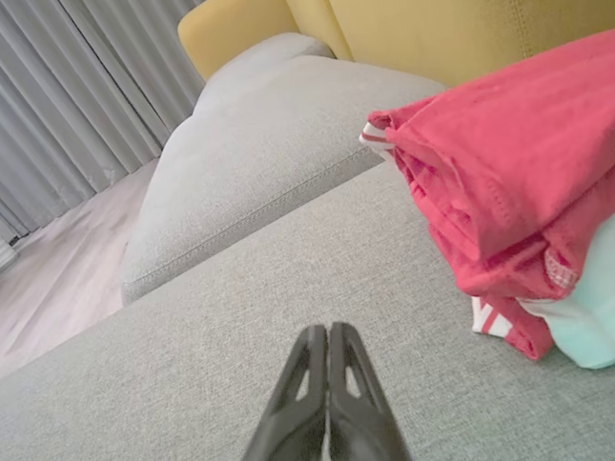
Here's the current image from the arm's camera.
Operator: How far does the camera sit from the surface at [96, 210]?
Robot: Maybe 3161mm.
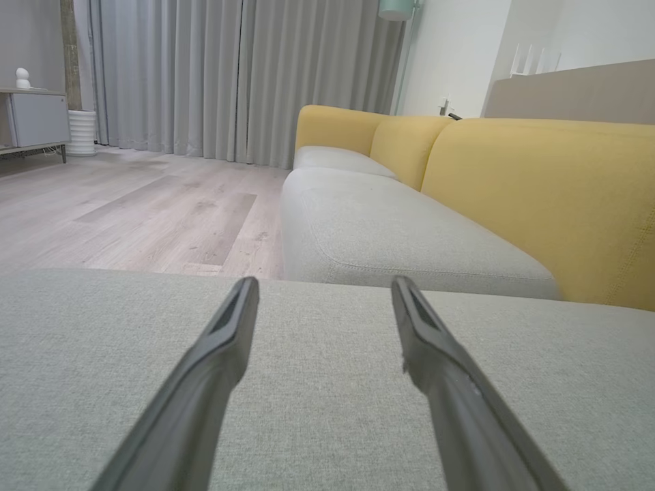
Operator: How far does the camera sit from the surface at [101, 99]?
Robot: Maybe 3203mm.
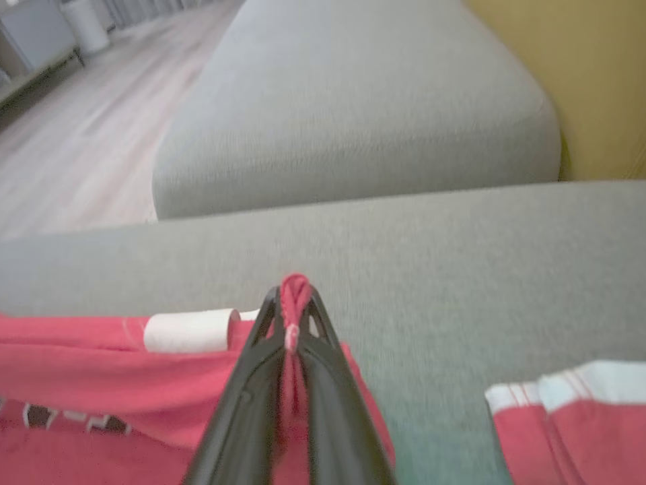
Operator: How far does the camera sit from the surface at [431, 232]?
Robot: Maybe 253mm.
